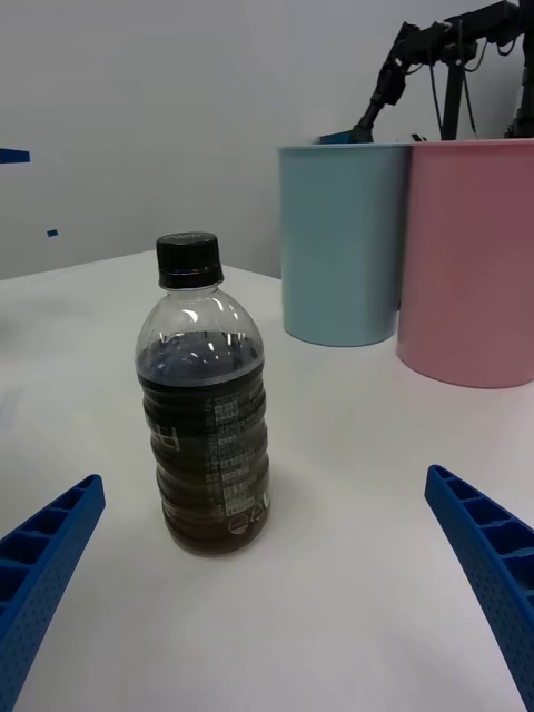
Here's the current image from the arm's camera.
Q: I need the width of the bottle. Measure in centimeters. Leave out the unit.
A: 6.4
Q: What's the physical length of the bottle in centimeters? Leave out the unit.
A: 18.2
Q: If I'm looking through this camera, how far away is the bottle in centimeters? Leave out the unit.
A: 21.5
